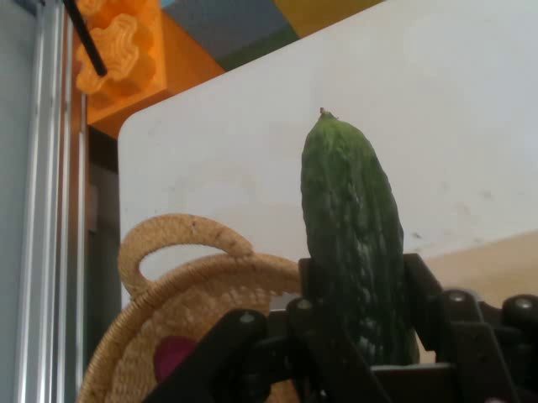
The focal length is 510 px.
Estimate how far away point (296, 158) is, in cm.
48.6
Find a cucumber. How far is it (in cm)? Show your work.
Pixel: (350, 210)
Edge pixels: (307, 244), (402, 230)
Size in the image = √((402 − 307)² + (244 − 230)²) = 96 px
Actual size ≈ 3.2 cm
Depth = focal length × actual size / size in the image = 510 × 3.2 / 96 = 17.0 cm
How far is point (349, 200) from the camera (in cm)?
16.7
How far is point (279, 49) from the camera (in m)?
0.545
